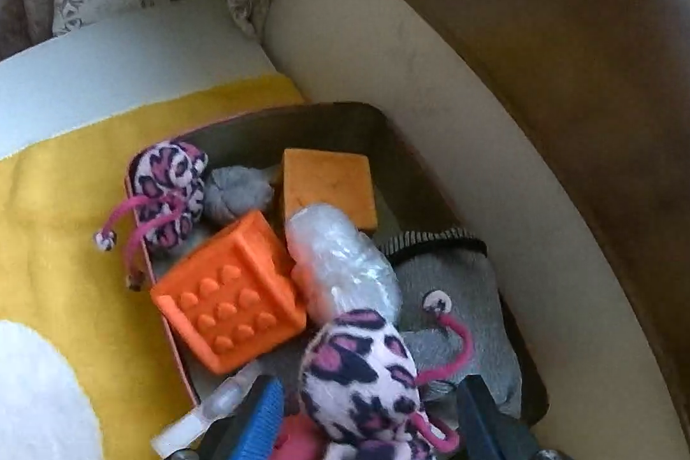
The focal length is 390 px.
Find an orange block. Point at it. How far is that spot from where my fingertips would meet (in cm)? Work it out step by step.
Where the fingertips would meet: at (369, 383), depth ~ 13.1 cm
Orange block: at (329, 187), depth ~ 21.9 cm
Forward = object depth - fingertip depth = 21.9 - 13.1 = 8.8 cm
Right of the fingertips ~ -2.3 cm
Down from the fingertips ~ -8.8 cm
Straight-line distance = sqrt(forward**2 + right**2 + down**2) = sqrt(8.8**2 + (-2.3)**2 + (-8.8)**2) = 12.7 cm
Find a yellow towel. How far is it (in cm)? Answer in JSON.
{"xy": [46, 229], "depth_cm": 19.8}
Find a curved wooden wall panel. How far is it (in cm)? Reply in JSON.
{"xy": [651, 120], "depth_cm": 11.6}
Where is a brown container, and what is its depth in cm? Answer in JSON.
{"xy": [339, 114], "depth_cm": 24.8}
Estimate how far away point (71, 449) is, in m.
0.162
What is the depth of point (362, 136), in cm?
26.5
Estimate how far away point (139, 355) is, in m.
0.199
